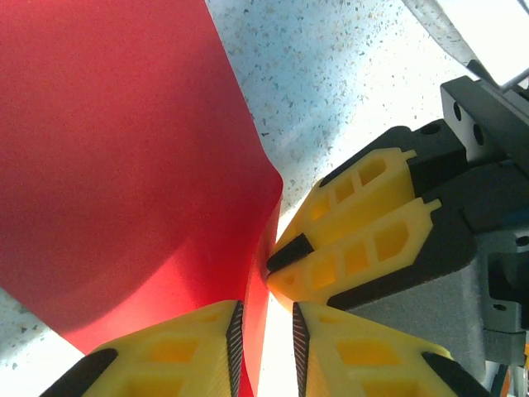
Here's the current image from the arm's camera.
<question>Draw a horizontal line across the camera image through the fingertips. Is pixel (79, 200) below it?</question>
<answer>No.</answer>
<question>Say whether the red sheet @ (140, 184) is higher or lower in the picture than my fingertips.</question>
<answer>Higher.</answer>
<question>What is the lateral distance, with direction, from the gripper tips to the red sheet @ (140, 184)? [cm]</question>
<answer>Left 4.3 cm.</answer>
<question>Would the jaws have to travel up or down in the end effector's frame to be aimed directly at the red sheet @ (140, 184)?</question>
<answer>Up.</answer>
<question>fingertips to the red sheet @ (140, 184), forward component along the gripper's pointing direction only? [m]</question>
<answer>0.029 m.</answer>
